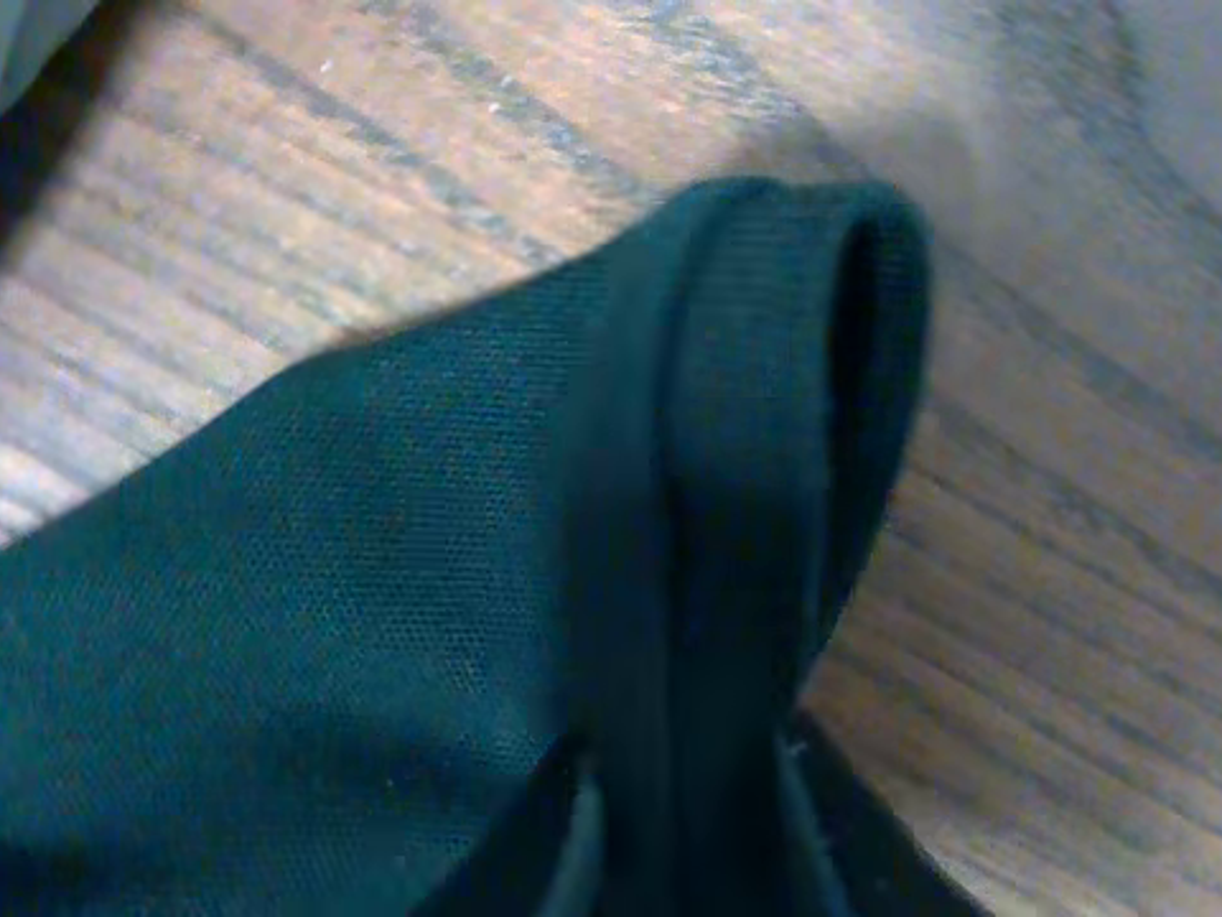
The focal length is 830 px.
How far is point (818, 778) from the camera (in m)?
0.074
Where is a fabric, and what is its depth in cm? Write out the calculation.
Pixel: (388, 561)
Opposite edges: (8, 547), (871, 547)
Size in pixels = 871 - 8 = 863 px
True size ≈ 10.4 cm
Distance from the camera = focal length * true size / size in pixels = 830 * 10.4 / 863 = 10.0 cm
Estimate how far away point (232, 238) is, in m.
0.098
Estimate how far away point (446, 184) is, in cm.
9.6
